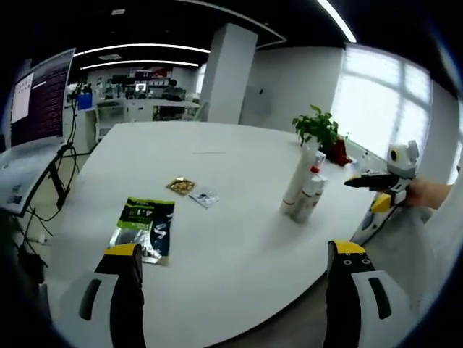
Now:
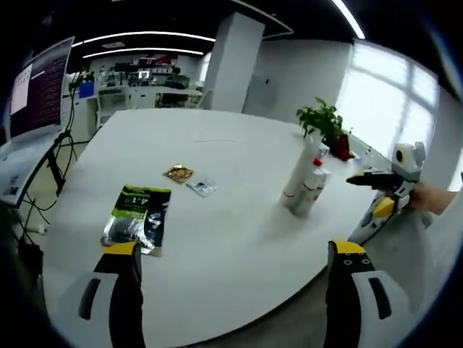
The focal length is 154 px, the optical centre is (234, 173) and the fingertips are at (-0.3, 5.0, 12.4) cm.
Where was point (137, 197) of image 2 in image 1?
[142, 209]
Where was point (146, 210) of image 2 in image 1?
[152, 222]
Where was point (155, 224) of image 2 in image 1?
[161, 234]
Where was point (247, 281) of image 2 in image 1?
[252, 287]
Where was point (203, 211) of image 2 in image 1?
[206, 221]
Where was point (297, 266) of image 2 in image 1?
[299, 270]
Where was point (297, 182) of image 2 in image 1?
[296, 189]
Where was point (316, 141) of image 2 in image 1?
[313, 149]
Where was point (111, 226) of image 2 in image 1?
[117, 237]
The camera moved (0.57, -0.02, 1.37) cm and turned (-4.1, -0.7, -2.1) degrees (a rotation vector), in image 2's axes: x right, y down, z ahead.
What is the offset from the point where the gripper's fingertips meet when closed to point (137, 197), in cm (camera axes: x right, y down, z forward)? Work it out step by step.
Match in image 1: (142, 209)
Lens distortion: too large to triangulate
Depth by eye ≈ 27.7 cm
Right of the camera ≈ -20.7 cm
Down from the camera ≈ 5.0 cm
Offset = (right, down, depth) − fingertips = (-20.7, 5.0, 27.7) − (-0.3, 5.0, 12.4) = (-20.4, 0.0, 15.3) cm
Would closing now pinch that exact spot? no
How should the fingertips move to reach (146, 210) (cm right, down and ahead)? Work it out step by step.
Match in image 1: (152, 222)
Lens distortion: too large to triangulate
Depth by eye ≈ 25.7 cm
Right of the camera ≈ -17.1 cm
Down from the camera ≈ 7.2 cm
Offset = (right, down, depth) − fingertips = (-17.1, 7.2, 25.7) − (-0.3, 5.0, 12.4) = (-16.8, 2.2, 13.3) cm
Would closing now pinch that exact spot? no
